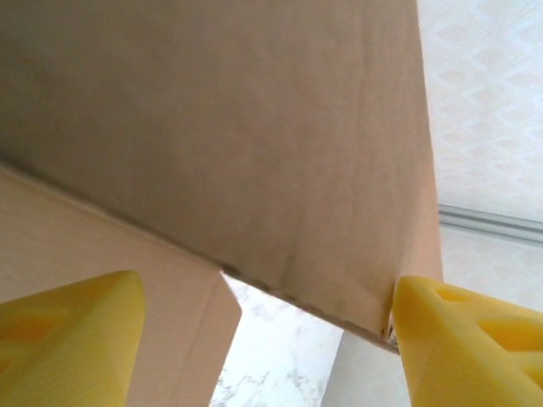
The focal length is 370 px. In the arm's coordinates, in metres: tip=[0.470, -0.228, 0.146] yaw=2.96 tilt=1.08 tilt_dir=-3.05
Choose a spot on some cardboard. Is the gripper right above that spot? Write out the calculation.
Cardboard: at (31, 240)
Going straight down, the gripper lands at: (4, 203)
Gap right in the picture ≈ 0.009 m
Gap up in the picture ≈ -0.021 m
Picture right, in the arm's axes = (cos(yaw), sin(yaw)) = (cos(2.96), sin(2.96)) = (-0.984, 0.181)
Picture up, in the arm's axes = (-sin(yaw), cos(yaw)) = (-0.181, -0.984)
Move = gap right × picture right + gap up × picture up = 0.009 × (-0.984, 0.181) + (-0.021) × (-0.181, -0.984) = (-0.005, 0.022) m
New position = tip + move = (0.470, -0.228) + (-0.005, 0.022) = (0.465, -0.206) m
Distance to move = √((-0.005)² + 0.022²) = 0.023 m
Lined up (within 0.02 m)? 0.023 ≥ 0.02, so no
